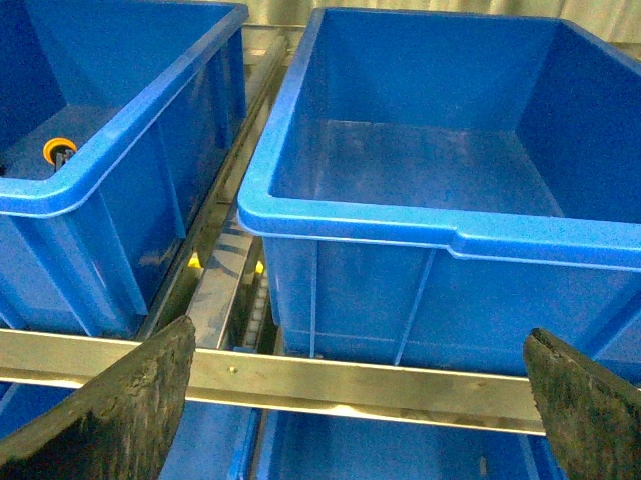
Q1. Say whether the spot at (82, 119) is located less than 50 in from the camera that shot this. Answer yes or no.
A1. yes

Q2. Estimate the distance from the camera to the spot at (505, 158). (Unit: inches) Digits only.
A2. 23.6

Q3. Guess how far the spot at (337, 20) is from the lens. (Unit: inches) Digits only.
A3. 22.9

